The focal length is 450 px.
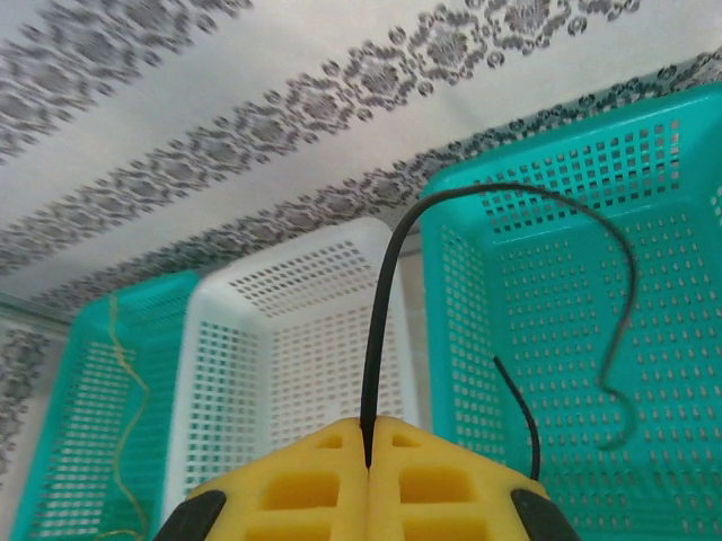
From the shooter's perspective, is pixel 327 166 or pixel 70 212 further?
pixel 70 212

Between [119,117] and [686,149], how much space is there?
491 millimetres

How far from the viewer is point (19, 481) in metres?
0.73

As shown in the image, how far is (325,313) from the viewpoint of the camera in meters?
0.55

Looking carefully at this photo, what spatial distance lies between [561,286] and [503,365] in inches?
3.69

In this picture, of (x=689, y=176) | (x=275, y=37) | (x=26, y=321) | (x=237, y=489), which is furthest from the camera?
(x=26, y=321)

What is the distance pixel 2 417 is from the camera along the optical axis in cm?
72.3

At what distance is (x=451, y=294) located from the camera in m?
0.39

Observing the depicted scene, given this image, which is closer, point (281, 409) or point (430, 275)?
point (430, 275)

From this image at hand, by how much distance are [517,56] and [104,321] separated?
0.64 metres

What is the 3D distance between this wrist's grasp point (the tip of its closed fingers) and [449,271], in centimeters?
32.0

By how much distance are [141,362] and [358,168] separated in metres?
0.47

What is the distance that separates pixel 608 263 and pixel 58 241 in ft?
2.19

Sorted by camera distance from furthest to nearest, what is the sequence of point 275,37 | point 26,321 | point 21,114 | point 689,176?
point 26,321 > point 21,114 > point 689,176 > point 275,37

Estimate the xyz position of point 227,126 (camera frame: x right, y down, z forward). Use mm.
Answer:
(-125, -139, 413)

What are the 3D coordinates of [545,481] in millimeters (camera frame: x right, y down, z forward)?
(154, 173, 368)

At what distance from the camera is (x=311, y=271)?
1.660 feet

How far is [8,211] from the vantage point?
1.748ft

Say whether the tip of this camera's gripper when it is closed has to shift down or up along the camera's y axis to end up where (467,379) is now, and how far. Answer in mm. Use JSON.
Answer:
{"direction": "down", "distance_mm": 52}

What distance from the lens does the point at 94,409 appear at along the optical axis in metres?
0.63

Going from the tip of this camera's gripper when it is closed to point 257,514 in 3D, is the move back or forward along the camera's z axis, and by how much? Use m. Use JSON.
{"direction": "back", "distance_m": 0.035}

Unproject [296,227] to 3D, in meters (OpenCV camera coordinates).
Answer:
(-0.083, -0.061, 0.565)

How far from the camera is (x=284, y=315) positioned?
0.57 metres

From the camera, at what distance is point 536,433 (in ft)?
1.26

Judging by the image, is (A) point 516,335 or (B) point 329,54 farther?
(A) point 516,335

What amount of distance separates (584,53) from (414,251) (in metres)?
0.26

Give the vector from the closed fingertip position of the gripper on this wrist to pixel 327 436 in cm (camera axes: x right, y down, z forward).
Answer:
(-0.7, -0.6, -1.2)
